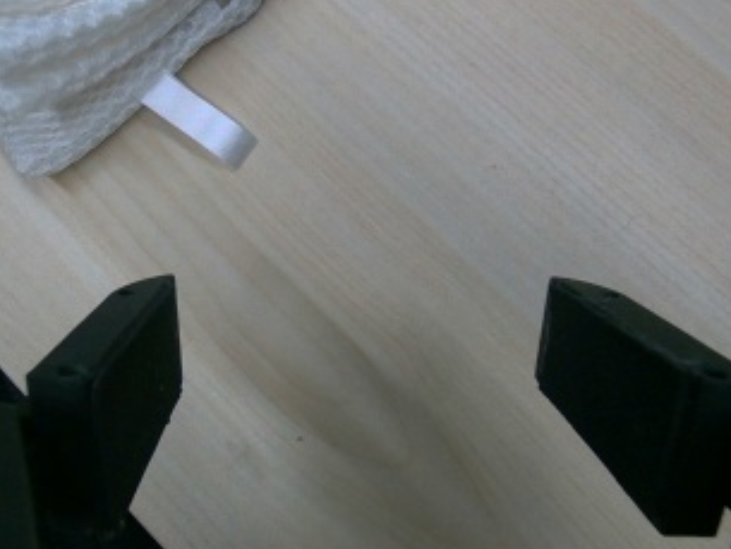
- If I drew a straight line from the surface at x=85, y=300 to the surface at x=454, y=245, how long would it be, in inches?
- 4.0 inches.
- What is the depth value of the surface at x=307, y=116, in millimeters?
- 139 millimeters.
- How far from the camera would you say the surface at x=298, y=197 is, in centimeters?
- 13.7 centimeters.
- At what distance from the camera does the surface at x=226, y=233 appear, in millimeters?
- 137 millimeters.
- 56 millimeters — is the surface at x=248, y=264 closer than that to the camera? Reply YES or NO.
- NO.
